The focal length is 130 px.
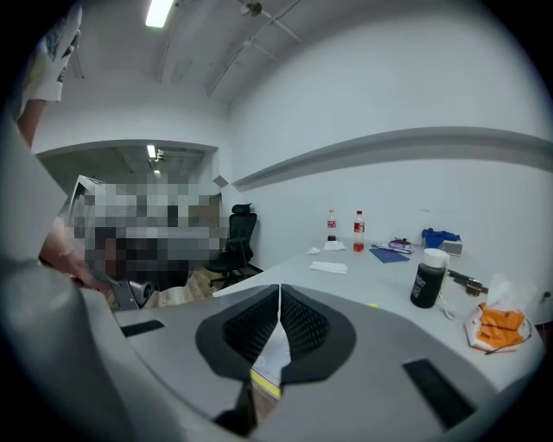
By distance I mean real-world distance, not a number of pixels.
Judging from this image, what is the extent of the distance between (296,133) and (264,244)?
1.471 meters

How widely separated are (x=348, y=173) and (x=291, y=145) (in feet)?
1.941

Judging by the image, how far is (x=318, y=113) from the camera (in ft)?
2.943

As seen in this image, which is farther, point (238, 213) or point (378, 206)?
point (238, 213)

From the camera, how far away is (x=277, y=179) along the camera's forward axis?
1554 mm

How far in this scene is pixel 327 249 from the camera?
80.9 centimetres

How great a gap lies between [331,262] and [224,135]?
2.591 meters

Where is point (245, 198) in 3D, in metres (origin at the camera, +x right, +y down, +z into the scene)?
(-0.512, -0.405, 2.120)

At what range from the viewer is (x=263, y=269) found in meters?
2.019

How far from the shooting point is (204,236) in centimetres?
13.1

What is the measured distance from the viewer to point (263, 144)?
1437 millimetres

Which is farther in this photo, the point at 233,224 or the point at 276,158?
the point at 233,224

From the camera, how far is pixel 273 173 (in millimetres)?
1596

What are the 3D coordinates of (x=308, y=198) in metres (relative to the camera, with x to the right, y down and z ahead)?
(0.311, -0.236, 1.281)

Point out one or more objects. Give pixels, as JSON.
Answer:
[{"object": "book", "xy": [270, 362]}]

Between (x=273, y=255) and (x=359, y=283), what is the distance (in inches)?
56.88

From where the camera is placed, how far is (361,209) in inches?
36.43

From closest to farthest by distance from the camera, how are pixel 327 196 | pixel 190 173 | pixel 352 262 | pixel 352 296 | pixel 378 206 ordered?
pixel 352 296 → pixel 352 262 → pixel 378 206 → pixel 327 196 → pixel 190 173
